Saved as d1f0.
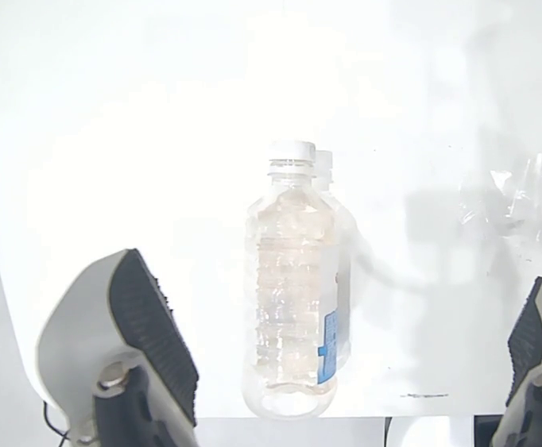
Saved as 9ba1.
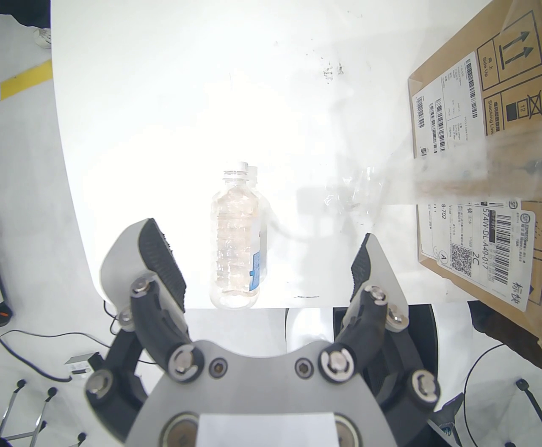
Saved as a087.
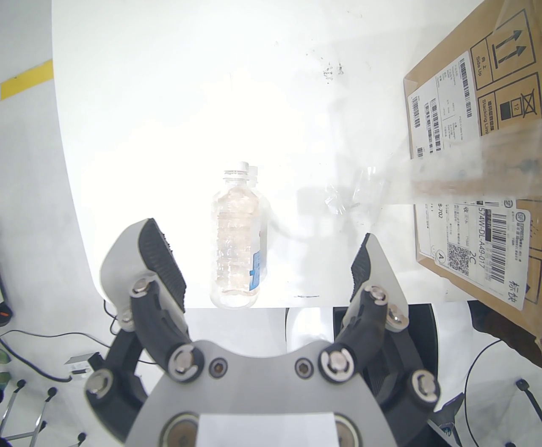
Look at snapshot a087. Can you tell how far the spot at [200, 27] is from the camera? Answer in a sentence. Along the camera's viewing axis, the spot at [200, 27] is 24.7 centimetres out.
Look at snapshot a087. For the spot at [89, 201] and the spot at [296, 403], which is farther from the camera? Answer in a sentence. Given the spot at [89, 201] and the spot at [296, 403], the farther one from the lens is the spot at [89, 201].
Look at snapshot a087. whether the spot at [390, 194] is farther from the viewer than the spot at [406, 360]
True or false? true
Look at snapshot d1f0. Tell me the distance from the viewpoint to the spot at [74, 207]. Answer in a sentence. The camera's distance to the spot at [74, 207] comes out to 34.5 centimetres.
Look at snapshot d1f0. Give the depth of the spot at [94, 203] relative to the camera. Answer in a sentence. The photo places the spot at [94, 203] at a depth of 33.9 centimetres.
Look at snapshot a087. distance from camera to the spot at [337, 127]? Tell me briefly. The depth at the spot at [337, 127] is 25.3 centimetres.
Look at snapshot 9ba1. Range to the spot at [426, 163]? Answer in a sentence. The spot at [426, 163] appears at a camera distance of 22.1 centimetres.
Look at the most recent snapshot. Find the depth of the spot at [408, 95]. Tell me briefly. The spot at [408, 95] is at a depth of 23.3 centimetres.
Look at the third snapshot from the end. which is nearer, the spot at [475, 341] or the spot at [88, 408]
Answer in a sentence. From the camera's viewpoint, the closer of the spot at [475, 341] and the spot at [88, 408] is the spot at [88, 408].
